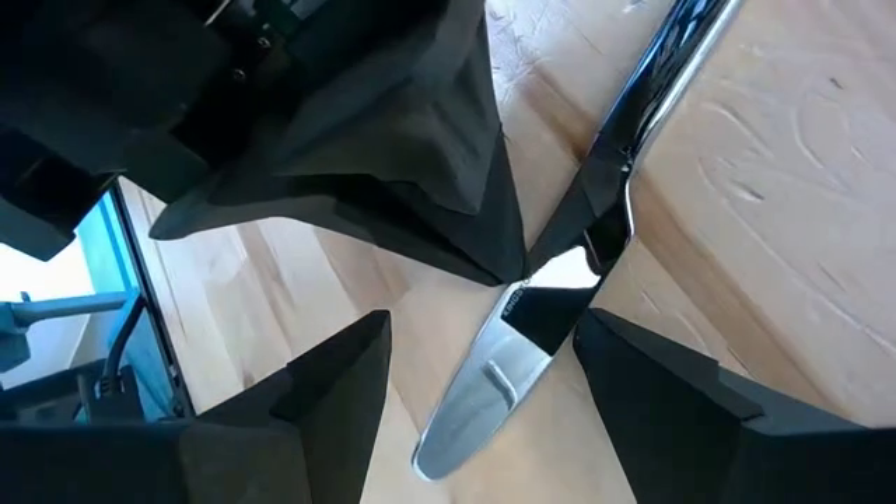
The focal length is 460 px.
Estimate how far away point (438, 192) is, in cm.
9.0
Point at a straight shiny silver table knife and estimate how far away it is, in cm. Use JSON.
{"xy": [590, 230], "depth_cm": 9.9}
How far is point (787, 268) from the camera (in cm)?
7.7
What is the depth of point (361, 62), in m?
0.073
